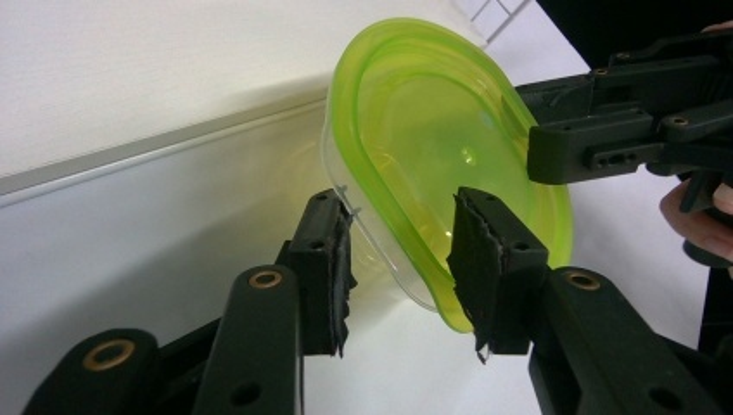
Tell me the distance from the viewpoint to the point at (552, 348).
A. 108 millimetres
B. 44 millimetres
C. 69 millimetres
C
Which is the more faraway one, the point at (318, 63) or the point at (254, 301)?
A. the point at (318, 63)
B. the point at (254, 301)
A
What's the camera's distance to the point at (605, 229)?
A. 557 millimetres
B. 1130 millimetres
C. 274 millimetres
C
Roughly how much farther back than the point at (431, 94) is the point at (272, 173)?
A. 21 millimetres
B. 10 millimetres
A
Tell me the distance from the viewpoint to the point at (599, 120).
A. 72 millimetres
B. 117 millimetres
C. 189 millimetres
B
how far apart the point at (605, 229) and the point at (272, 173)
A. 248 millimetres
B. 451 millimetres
A
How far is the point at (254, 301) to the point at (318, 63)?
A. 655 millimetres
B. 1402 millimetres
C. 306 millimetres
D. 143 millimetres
D
